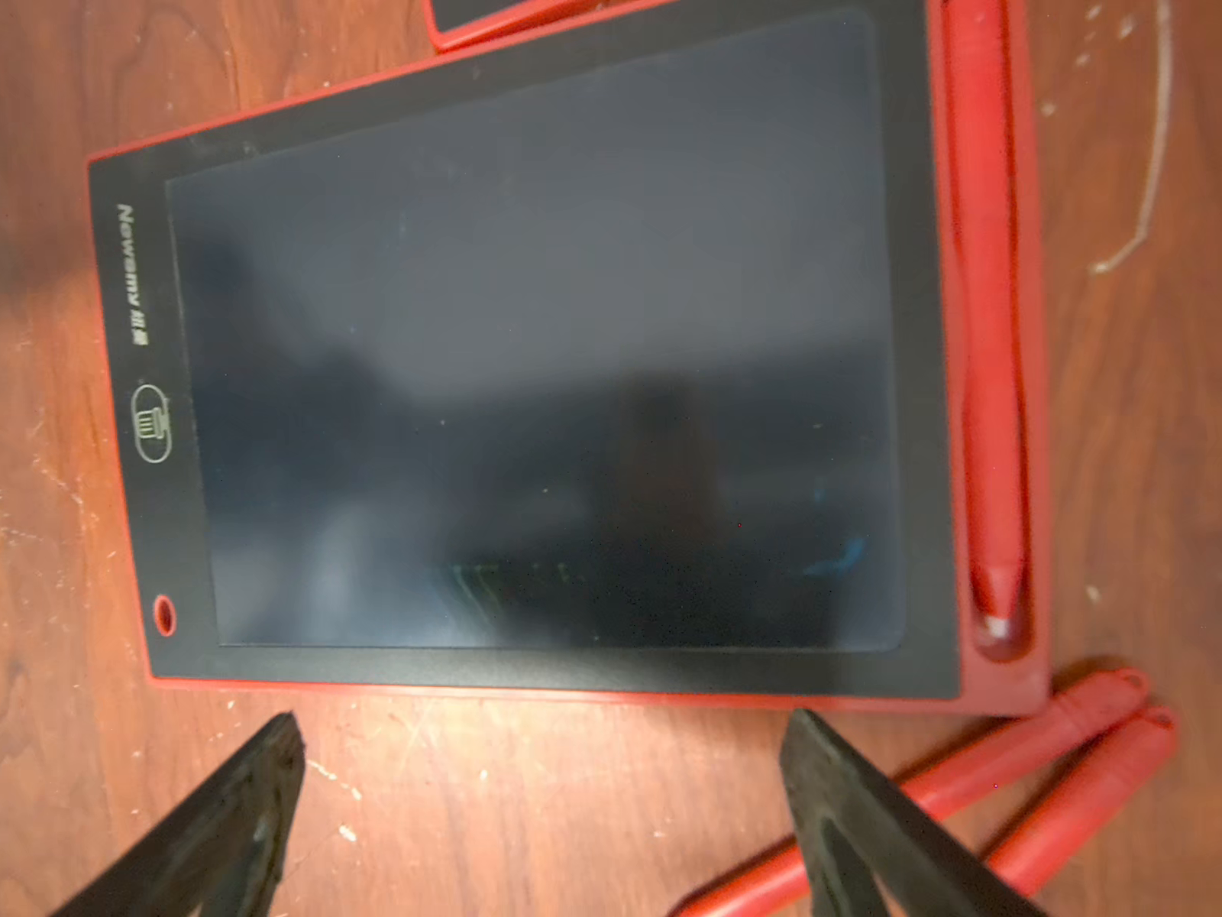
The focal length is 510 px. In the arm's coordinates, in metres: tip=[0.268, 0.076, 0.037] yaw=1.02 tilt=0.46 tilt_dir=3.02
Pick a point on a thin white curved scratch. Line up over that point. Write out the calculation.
Thin white curved scratch: pixel (1107, 265)
Spot straight below the gripper: (575, 678)
Gap right in the picture ≈ 0.099 m
Gap up in the picture ≈ 0.084 m
Picture right, in the arm's axes = (cos(yaw), sin(yaw)) = (cos(1.02), sin(1.02)) = (0.523, 0.852)
Picture up, in the arm's axes = (-sin(yaw), cos(yaw)) = (-0.852, 0.523)
Move = gap right × picture right + gap up × picture up = 0.099 × (0.523, 0.852) + 0.084 × (-0.852, 0.523) = (-0.020, 0.128) m
Goal = tip + move = (0.268, 0.076) + (-0.020, 0.128) = (0.248, 0.204) m
Length of the move = √((-0.020)² + 0.128²) = 0.130 m
Already lined up (within 0.02 m)? 0.130 ≥ 0.02, so no
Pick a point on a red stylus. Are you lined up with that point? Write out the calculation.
Red stylus: pixel (1102, 698)
Spot straight below the gripper: (575, 678)
Gap right in the picture ≈ 0.102 m
Gap up in the picture ≈ 0.008 m (measured parallel to the ground, though from here the point appears below the landing spot)
Picture right, in the arm's axes = (cos(yaw), sin(yaw)) = (cos(1.02), sin(1.02)) = (0.523, 0.852)
Picture up, in the arm's axes = (-sin(yaw), cos(yaw)) = (-0.852, 0.523)
Move = gap right × picture right + gap up × picture up = 0.102 × (0.523, 0.852) + 0.008 × (-0.852, 0.523) = (0.047, 0.091) m
Goal = tip + move = (0.268, 0.076) + (0.047, 0.091) = (0.315, 0.167) m
Length of the move = √(0.047² + 0.091²) = 0.102 m
Lined up (within 0.02 m)? 0.102 ≥ 0.02, so no
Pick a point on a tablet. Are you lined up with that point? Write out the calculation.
Tablet: pixel (522, 307)
Spot straight below the gripper: (575, 678)
Gap right in the picture ≈ -0.013 m
Gap up in the picture ≈ 0.081 m
Picture right, in the arm's axes = (cos(yaw), sin(yaw)) = (cos(1.02), sin(1.02)) = (0.523, 0.852)
Picture up, in the arm's axes = (-sin(yaw), cos(yaw)) = (-0.852, 0.523)
Move = gap right × picture right + gap up × picture up = -0.013 × (0.523, 0.852) + 0.081 × (-0.852, 0.523) = (-0.076, 0.031) m
Goal = tip + move = (0.268, 0.076) + (-0.076, 0.031) = (0.192, 0.107) m
Length of the move = √((-0.076)² + 0.031²) = 0.082 m
Lined up (within 0.02 m)? 0.082 ≥ 0.02, so no
